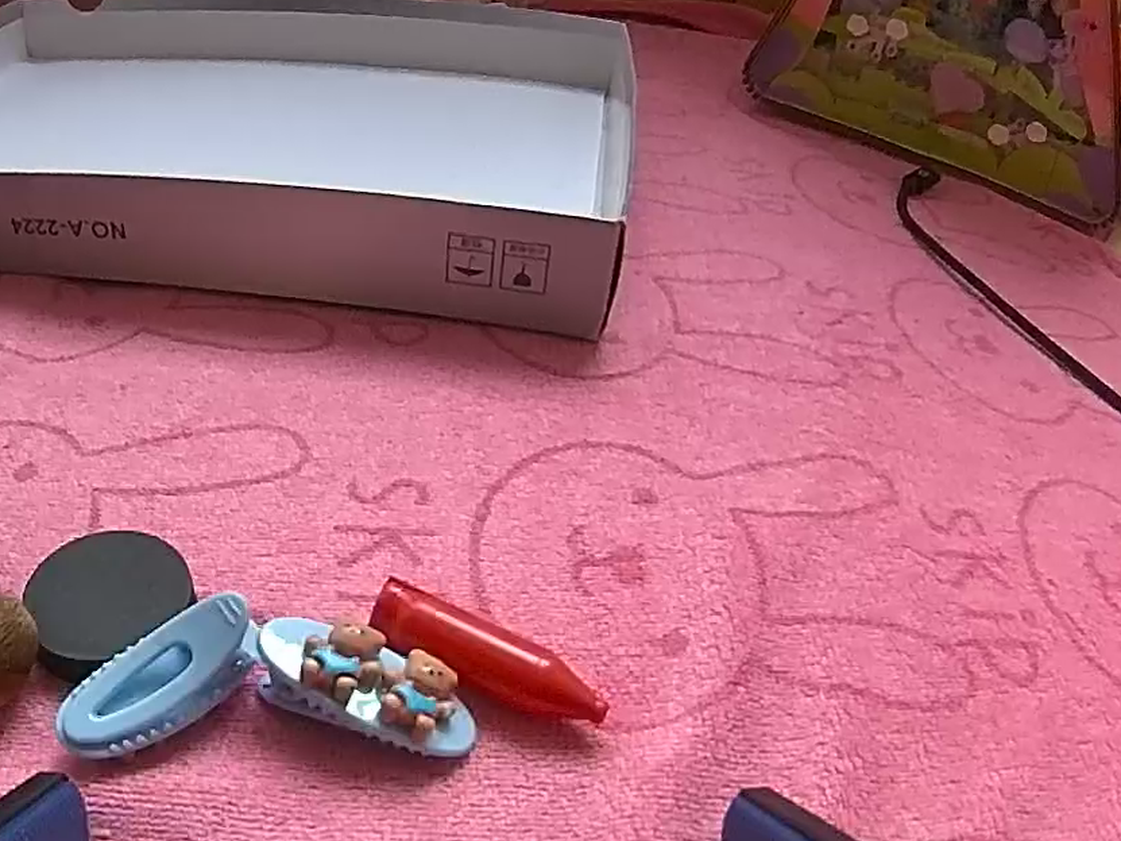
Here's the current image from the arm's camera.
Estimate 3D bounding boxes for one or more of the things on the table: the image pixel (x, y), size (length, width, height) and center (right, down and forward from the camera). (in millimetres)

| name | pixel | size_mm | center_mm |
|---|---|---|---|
| blue hair clip | [176, 674] | [36, 14, 17] | [-66, 44, 153] |

